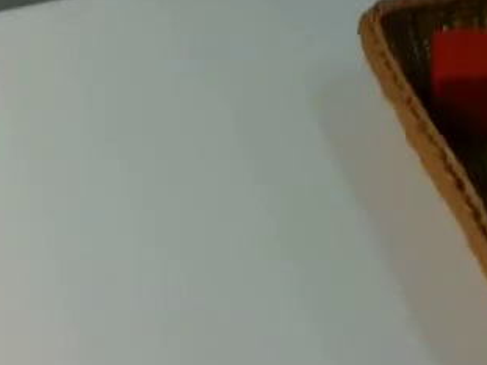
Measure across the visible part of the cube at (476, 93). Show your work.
True size ≈ 6.8 cm
Edge pixels: (476, 30), (476, 137)
Size in the image = 137 − 30 = 107 px
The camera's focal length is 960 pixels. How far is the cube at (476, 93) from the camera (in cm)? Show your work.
Depth = focal length × true size / size in the image = 960 × 6.8 / 107 = 61.0 cm
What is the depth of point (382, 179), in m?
0.603
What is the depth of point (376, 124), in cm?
64.3
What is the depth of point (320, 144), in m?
0.633
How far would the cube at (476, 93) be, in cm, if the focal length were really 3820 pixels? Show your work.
Depth = focal length × true size / size in the image = 3820 × 6.8 / 107 = 242.8 cm
